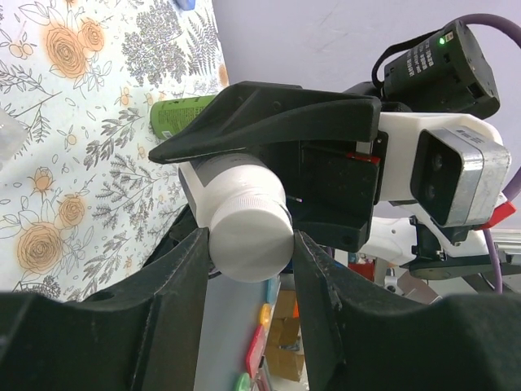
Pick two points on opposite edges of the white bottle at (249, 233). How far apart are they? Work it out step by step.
True size ≈ 7.1 cm
Edge pixels: (220, 154), (267, 279)
Size in the image = sqrt((267 - 220)^2 + (279 - 154)^2) = 134 px
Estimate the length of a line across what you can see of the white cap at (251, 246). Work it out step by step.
True size ≈ 4.1 cm
Edge pixels: (251, 195), (251, 281)
Size in the image = 281 - 195 = 86 px
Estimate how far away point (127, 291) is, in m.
0.077
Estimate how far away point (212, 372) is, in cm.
56.9
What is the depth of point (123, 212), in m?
0.350
